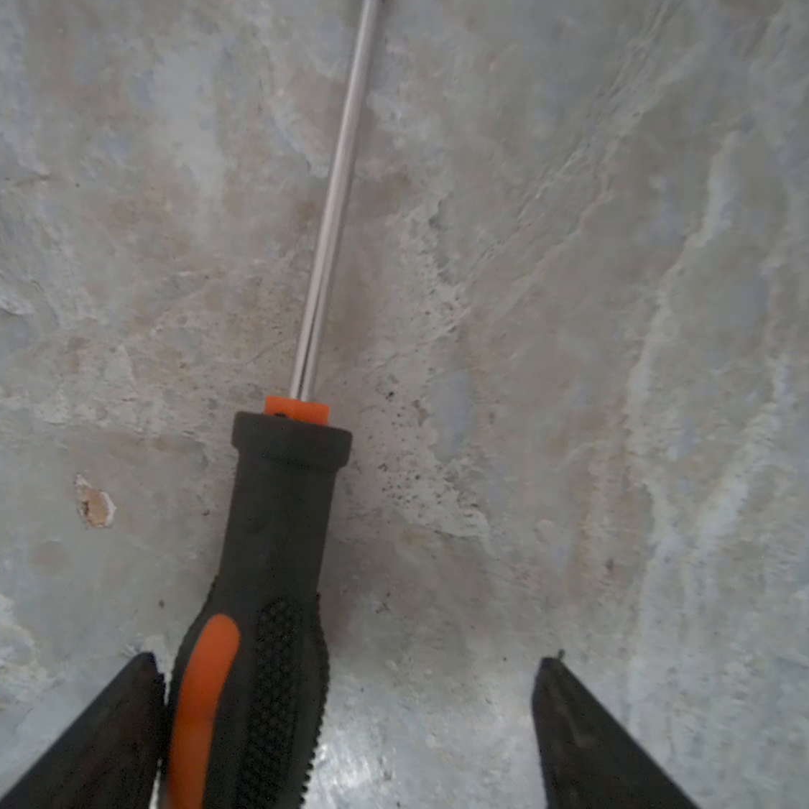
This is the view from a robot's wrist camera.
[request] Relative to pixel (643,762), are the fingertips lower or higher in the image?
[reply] higher
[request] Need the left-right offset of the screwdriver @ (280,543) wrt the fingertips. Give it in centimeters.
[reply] left by 2.1 cm
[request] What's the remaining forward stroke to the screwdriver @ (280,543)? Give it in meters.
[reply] 0.009 m
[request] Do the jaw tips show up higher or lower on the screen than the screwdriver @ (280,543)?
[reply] lower
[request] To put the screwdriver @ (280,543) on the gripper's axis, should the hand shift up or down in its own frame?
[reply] up
